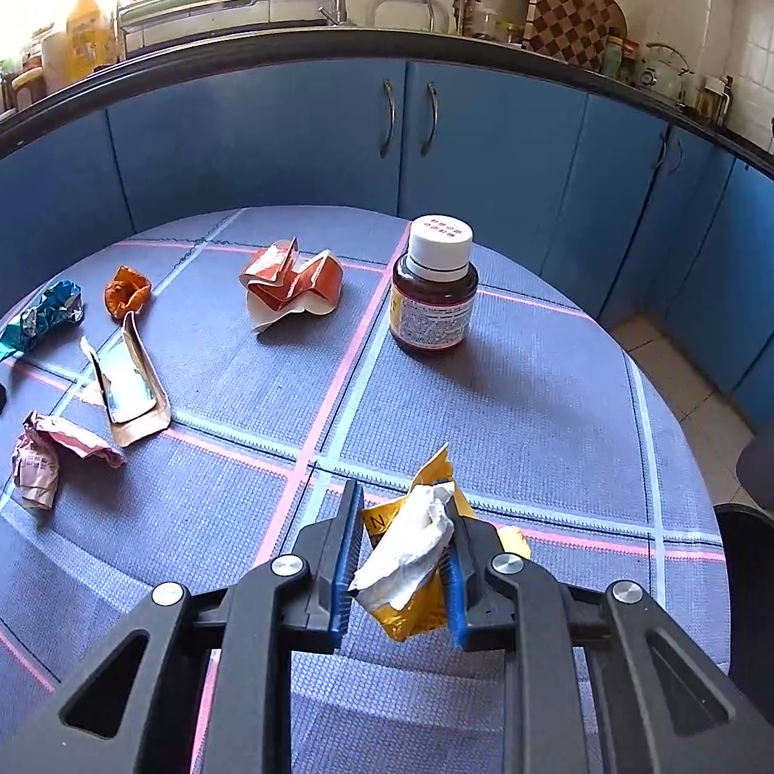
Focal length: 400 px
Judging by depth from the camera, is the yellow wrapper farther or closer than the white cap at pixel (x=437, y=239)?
Closer.
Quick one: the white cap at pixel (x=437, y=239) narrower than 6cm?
Yep.
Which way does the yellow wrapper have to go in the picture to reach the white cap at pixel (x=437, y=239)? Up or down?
Up.
